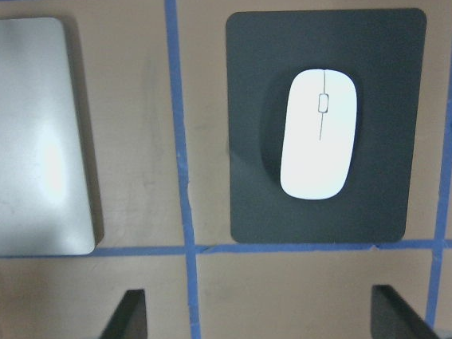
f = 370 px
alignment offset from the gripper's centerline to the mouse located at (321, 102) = right 0.063 meters and up 0.090 meters
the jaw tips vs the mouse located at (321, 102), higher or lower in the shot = lower
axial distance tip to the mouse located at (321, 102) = 0.153 meters
